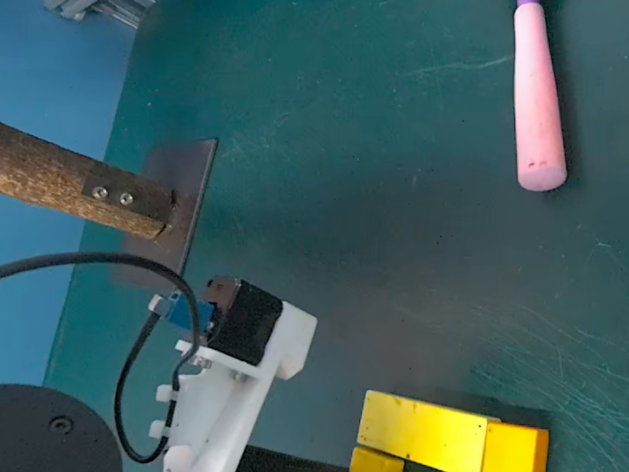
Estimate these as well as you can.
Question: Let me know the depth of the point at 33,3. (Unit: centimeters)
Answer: 88.0

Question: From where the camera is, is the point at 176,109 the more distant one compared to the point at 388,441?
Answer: Yes.

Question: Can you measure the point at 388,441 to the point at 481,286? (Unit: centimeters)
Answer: 9.8

